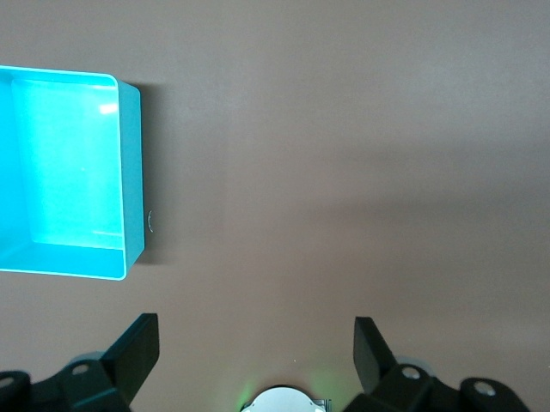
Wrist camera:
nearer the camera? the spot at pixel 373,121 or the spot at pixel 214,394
The spot at pixel 373,121.
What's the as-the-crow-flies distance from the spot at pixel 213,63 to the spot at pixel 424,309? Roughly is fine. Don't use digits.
Sixty-two centimetres.
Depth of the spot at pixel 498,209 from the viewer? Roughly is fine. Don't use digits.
Sixty-two centimetres.
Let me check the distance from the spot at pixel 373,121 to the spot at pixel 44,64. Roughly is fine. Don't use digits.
Fifty-eight centimetres.
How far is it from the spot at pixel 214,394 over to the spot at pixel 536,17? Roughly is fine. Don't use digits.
Ninety-three centimetres.
